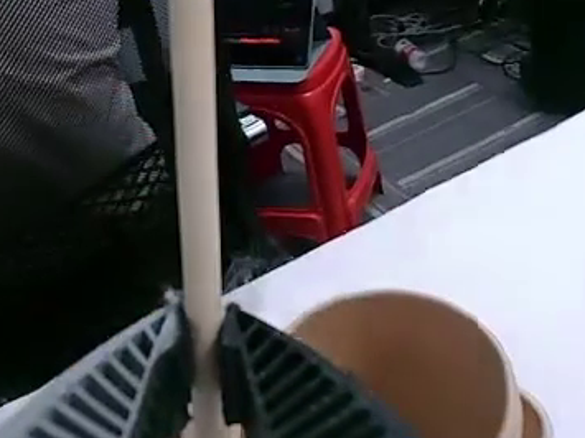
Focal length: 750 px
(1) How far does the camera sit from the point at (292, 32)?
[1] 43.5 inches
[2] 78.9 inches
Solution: 1
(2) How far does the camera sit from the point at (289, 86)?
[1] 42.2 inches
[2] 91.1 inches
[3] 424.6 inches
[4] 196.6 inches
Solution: 1
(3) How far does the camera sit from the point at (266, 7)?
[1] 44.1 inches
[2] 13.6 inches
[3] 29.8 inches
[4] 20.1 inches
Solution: 1
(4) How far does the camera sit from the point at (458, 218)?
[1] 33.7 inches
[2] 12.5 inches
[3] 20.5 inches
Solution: 3
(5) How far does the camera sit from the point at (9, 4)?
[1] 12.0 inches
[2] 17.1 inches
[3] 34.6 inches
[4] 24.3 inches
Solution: 4
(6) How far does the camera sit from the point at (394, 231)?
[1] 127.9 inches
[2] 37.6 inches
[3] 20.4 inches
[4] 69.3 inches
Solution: 3
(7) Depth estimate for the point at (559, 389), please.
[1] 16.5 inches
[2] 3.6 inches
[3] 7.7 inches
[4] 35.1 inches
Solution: 1
